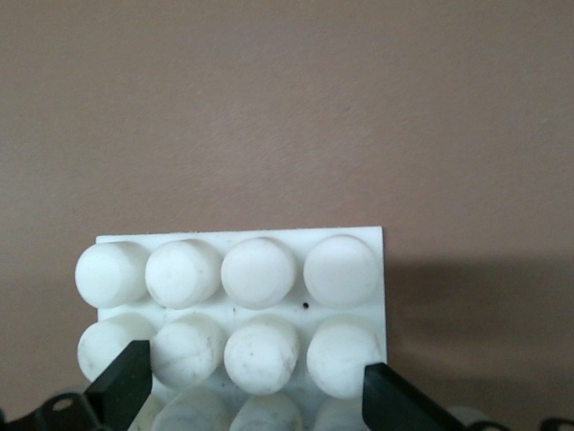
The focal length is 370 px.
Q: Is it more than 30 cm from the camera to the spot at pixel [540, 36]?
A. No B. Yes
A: A. No
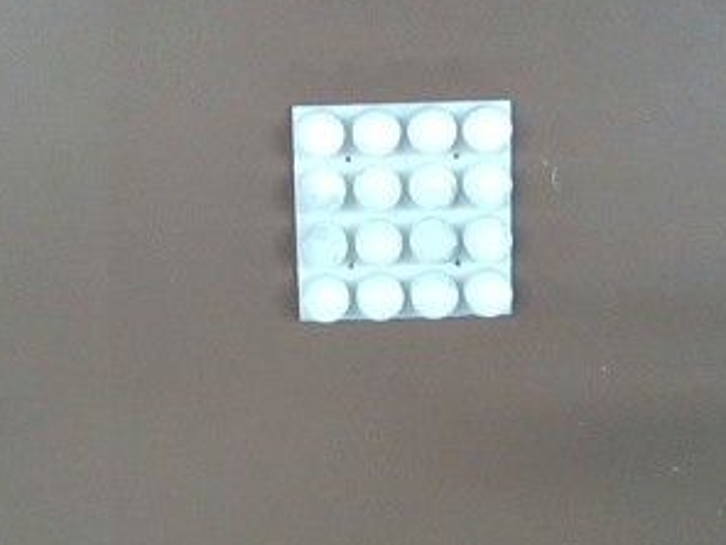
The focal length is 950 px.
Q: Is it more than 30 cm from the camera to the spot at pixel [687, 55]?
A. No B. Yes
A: B. Yes
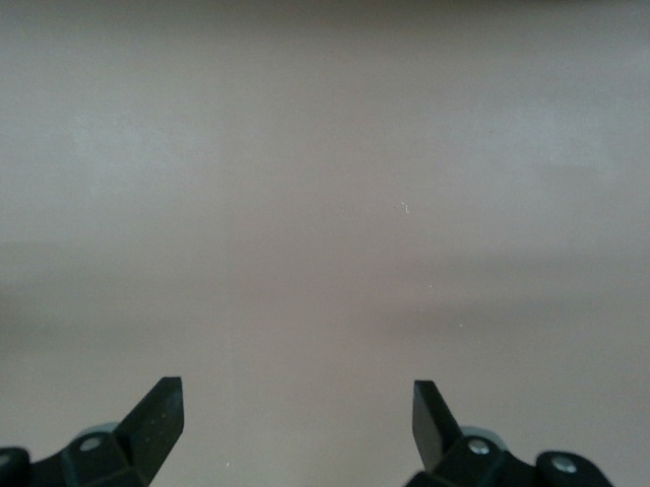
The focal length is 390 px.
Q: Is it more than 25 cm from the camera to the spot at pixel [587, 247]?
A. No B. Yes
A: B. Yes
